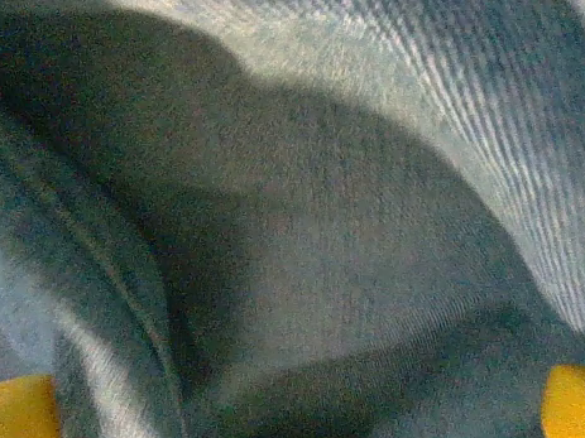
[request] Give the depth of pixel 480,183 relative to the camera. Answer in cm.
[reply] ~9.1 centimeters
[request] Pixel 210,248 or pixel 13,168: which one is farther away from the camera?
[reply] pixel 210,248
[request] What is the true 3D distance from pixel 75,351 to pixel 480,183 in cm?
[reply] ~8.1 centimeters
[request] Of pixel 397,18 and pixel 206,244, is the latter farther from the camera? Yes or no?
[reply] yes
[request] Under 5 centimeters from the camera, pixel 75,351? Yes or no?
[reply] no
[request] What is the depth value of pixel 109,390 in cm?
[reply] ~9.2 centimeters
